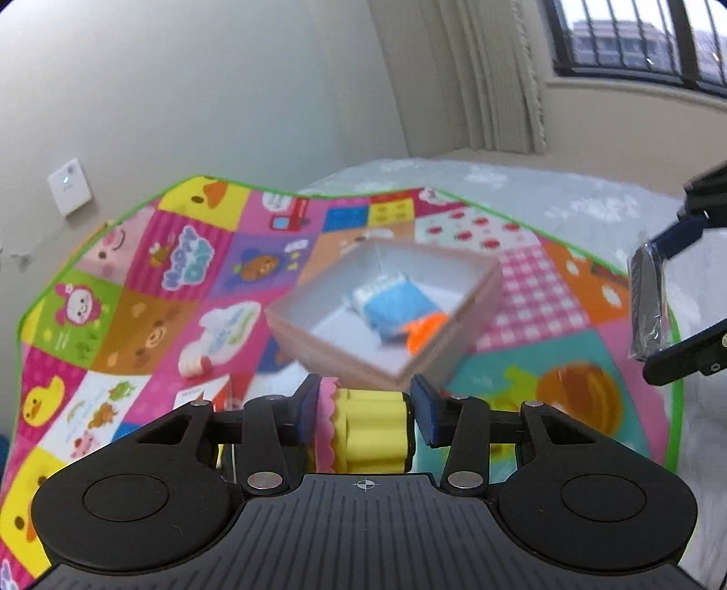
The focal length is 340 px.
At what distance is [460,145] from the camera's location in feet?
5.609

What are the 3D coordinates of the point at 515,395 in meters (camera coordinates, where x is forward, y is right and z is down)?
(0.276, 0.136, 0.087)

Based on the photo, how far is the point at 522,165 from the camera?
1308 millimetres

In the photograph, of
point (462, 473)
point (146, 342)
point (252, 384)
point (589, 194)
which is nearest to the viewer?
point (462, 473)

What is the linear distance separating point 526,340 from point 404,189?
0.545 m

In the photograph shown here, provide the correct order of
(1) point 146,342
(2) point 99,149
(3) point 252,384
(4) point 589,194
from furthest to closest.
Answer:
(2) point 99,149 > (4) point 589,194 > (1) point 146,342 > (3) point 252,384

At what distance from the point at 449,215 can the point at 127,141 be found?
42.35 inches

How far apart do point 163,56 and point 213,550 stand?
1368mm

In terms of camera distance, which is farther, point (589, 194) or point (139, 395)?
point (589, 194)

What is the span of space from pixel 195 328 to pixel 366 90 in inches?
49.97

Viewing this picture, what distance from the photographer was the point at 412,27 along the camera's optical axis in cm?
129.8

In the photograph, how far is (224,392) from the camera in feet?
1.194

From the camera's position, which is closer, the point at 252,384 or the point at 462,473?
the point at 462,473

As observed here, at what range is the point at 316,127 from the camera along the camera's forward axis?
50.24 inches

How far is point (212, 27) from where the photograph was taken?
85.8cm

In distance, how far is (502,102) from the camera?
138.7cm

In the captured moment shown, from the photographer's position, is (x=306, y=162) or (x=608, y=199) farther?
(x=306, y=162)

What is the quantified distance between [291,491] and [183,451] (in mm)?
29

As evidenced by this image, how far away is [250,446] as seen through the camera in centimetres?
7.3

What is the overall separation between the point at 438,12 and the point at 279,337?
1843 mm

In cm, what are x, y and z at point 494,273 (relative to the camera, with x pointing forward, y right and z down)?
(35.0, 14.1, -2.7)

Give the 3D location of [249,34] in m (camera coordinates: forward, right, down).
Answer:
(0.954, -0.444, -1.022)

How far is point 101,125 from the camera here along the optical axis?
2.541 ft
